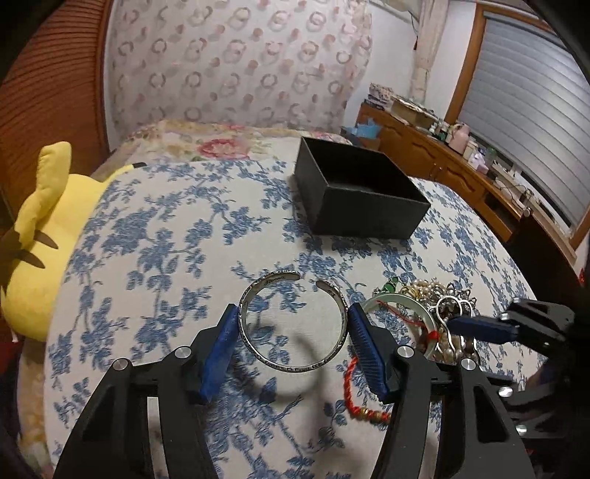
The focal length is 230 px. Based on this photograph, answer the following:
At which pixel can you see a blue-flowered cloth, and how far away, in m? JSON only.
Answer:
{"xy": [165, 239], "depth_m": 0.184}

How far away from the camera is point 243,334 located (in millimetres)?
112

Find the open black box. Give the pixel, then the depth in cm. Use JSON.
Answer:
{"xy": [368, 217], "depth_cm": 21.5}

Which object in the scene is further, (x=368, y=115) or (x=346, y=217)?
(x=368, y=115)

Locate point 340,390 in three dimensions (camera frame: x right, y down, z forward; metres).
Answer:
(0.030, 0.092, 0.128)

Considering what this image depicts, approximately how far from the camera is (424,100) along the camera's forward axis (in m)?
1.536

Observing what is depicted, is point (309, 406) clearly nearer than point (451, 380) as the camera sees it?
No

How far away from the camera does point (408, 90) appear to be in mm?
1622

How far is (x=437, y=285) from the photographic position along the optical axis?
0.664ft

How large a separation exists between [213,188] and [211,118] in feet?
6.153

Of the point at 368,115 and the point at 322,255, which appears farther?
the point at 368,115

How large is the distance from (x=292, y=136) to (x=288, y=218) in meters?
1.191

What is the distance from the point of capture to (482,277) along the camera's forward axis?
243mm

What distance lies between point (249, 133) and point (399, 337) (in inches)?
49.97

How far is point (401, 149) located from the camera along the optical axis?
1545 mm

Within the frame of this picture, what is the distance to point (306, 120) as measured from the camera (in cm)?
189.5

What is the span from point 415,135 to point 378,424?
183.7cm

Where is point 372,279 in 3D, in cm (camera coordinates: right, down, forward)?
(7.1, 2.6, 20.1)

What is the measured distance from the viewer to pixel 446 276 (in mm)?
226

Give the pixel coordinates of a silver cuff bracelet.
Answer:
[274, 363]

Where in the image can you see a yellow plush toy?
(48, 228)

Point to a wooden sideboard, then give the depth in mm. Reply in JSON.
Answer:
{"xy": [442, 155], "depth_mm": 1207}
